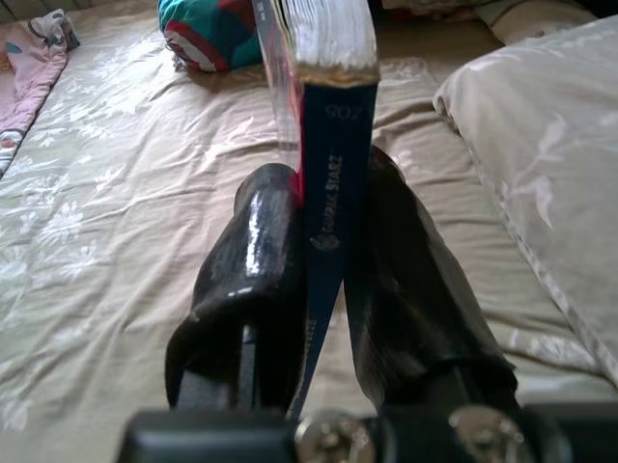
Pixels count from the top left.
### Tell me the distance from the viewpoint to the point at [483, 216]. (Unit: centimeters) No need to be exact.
50

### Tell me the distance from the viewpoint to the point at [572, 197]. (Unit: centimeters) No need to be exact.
39

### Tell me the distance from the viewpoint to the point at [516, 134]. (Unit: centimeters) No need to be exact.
46

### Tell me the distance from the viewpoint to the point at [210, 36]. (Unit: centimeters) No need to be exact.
76

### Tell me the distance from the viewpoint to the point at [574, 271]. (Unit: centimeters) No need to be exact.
37

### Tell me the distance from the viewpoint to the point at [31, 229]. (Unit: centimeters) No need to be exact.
63

